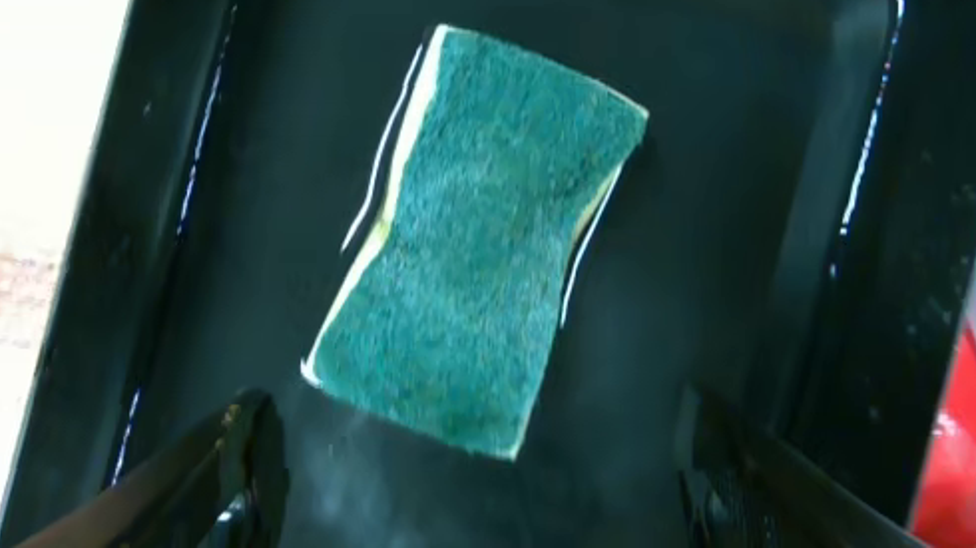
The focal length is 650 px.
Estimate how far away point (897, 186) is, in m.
0.165
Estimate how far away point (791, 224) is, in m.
0.176
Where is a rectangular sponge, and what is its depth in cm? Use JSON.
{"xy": [481, 240], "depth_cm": 14.4}
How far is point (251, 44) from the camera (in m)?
0.164
